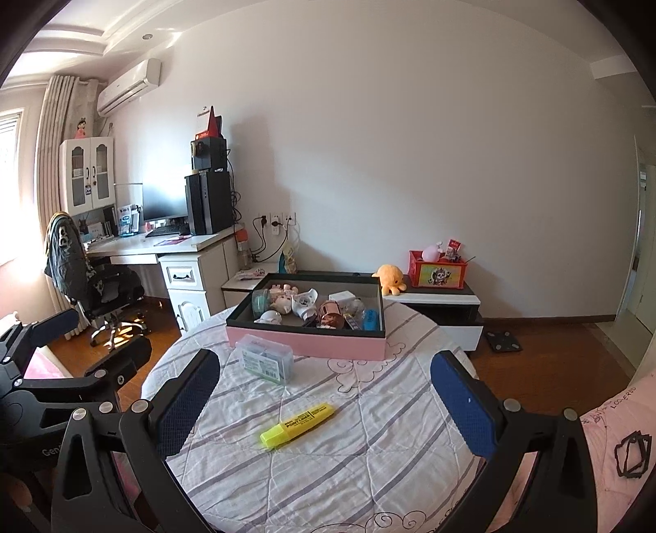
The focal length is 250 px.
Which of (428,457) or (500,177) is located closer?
(428,457)

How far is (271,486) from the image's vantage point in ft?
0.664

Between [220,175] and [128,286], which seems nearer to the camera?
[220,175]

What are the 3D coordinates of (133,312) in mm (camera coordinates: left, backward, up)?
(1762, -1849, -293)

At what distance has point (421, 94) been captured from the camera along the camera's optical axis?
1186 mm

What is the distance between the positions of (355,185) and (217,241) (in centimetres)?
89.9

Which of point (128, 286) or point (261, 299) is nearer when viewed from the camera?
point (261, 299)

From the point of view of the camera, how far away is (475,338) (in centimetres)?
127.8

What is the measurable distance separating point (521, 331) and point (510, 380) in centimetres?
65.3

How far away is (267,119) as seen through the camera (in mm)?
1380

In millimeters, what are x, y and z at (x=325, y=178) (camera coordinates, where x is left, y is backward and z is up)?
(-14, -1478, 631)

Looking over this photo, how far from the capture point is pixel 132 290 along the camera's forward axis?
1.510 meters

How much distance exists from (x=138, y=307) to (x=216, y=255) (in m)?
1.521

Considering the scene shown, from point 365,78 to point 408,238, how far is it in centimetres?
110.3

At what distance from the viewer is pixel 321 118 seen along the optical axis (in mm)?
1341

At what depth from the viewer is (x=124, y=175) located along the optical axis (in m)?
1.659

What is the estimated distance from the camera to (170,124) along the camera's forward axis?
4.750 feet

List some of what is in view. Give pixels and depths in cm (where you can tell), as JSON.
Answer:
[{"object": "clear plastic case", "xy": [267, 363]}, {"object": "yellow highlighter", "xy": [298, 422], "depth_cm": 28.2}, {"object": "low cabinet", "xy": [435, 304], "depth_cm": 125.0}]
